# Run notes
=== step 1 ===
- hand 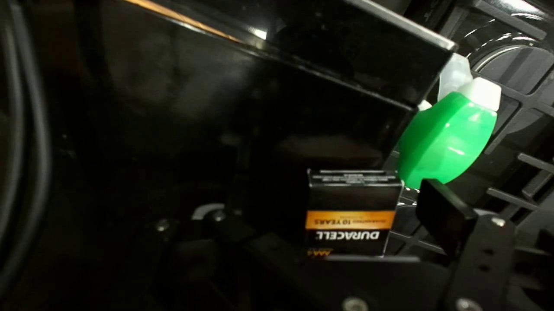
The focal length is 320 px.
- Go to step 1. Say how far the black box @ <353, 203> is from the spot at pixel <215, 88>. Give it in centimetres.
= 8.1
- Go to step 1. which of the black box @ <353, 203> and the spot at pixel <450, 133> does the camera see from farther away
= spot at pixel <450, 133>
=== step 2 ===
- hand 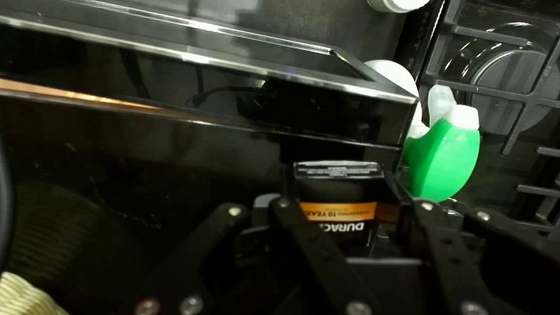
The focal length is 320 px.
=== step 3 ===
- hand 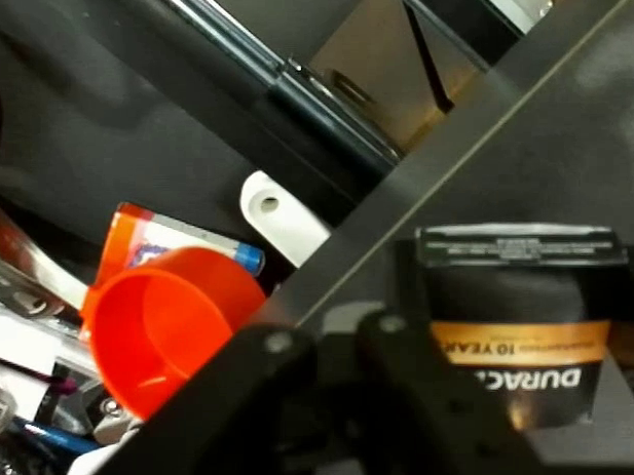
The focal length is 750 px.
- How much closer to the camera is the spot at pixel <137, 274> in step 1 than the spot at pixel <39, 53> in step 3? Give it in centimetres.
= 24.7
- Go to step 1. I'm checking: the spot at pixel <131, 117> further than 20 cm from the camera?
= nope
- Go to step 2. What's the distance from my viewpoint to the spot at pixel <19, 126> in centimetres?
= 18.0
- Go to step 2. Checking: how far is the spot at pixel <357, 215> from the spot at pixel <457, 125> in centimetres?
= 12.5
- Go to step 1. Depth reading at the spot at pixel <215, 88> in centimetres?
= 13.3
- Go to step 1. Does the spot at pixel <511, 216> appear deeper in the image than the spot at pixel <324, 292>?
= yep
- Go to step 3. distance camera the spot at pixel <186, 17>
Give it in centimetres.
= 30.3
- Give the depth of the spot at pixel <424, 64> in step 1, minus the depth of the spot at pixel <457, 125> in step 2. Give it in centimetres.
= -10.1
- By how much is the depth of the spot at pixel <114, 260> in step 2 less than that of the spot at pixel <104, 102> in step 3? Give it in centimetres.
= 11.9
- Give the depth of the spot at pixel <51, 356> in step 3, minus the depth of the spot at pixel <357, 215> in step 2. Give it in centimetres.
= 21.7
